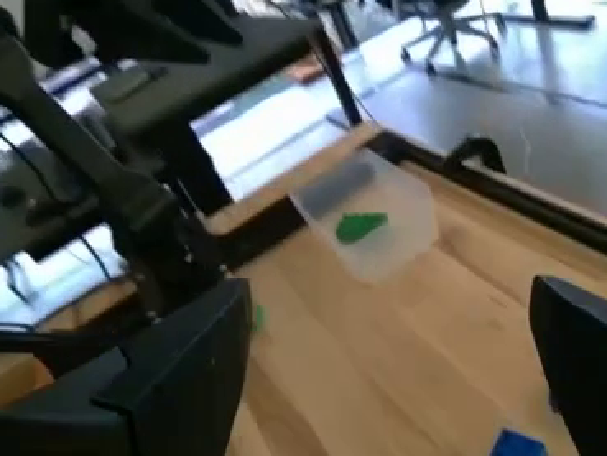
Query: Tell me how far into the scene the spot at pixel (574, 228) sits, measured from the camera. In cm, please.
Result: 53.6 cm
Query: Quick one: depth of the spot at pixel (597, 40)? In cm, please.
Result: 275.1 cm
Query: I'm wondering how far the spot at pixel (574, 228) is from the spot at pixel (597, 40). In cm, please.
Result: 277.9 cm
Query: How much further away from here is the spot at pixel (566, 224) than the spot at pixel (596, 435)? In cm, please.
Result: 46.5 cm
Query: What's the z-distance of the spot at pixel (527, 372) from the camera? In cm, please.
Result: 44.5 cm
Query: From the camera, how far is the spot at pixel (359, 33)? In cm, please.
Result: 363.5 cm
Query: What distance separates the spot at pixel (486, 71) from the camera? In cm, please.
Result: 299.0 cm
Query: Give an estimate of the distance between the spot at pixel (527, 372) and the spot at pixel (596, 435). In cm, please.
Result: 40.3 cm
